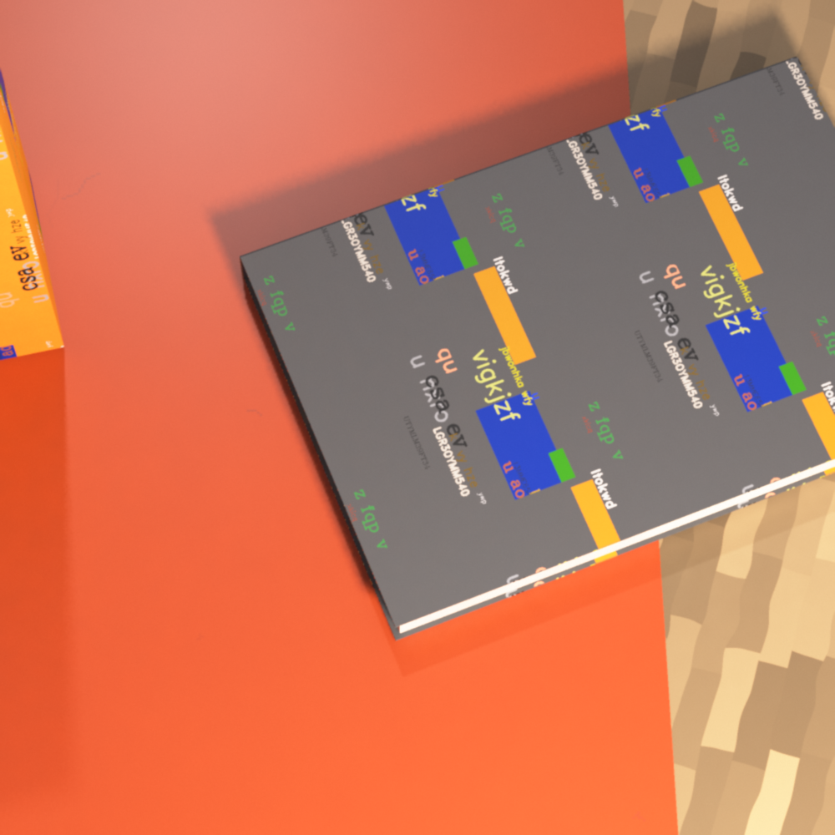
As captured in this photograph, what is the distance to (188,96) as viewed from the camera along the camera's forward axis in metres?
0.894

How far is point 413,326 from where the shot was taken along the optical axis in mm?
848

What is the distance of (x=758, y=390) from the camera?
83.9 centimetres

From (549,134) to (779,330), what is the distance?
10.4cm

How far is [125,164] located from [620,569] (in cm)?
20.9

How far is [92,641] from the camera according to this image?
82.2 cm

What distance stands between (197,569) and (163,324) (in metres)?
0.083

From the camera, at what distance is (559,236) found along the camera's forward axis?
859mm

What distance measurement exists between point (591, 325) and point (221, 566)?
136mm

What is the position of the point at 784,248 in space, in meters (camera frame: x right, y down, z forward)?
(0.115, -0.053, 0.858)

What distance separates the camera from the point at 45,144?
887mm

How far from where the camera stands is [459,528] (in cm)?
82.2

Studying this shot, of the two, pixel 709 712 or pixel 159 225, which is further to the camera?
pixel 159 225

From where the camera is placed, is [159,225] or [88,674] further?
[159,225]

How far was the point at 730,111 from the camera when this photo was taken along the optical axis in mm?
877

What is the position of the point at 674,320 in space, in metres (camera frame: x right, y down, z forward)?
(0.080, -0.030, 0.849)

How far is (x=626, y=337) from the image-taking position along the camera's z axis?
0.846 metres

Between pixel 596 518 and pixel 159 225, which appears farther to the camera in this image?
pixel 159 225

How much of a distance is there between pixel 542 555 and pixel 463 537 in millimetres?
24

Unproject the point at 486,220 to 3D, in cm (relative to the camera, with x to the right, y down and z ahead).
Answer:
(2.2, -6.2, 86.2)

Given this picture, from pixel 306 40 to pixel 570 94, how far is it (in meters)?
0.089
